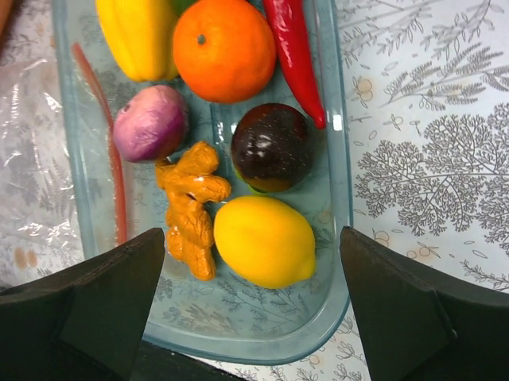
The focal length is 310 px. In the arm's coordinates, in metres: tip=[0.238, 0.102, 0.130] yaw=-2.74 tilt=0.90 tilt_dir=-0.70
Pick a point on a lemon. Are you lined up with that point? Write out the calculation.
Lemon: pixel (264, 240)
Going straight down, the gripper lands at: (328, 204)
Offset right in the picture ≈ -0.026 m
Offset up in the picture ≈ -0.020 m
Picture right, in the arm's axes = (cos(yaw), sin(yaw)) = (cos(-2.74), sin(-2.74)) = (-0.920, -0.391)
Picture up, in the arm's axes = (-sin(yaw), cos(yaw)) = (0.391, -0.920)
Move = offset right · picture right + offset up · picture up = -0.026 · (-0.920, -0.391) + (-0.020) · (0.391, -0.920) = (0.016, 0.029) m
Target = tip + move = (0.238, 0.102) + (0.016, 0.029) = (0.254, 0.131) m
Distance to move = √(0.016² + 0.029²) = 0.033 m
Lined up (within 0.02 m)? 0.033 ≥ 0.02, so no
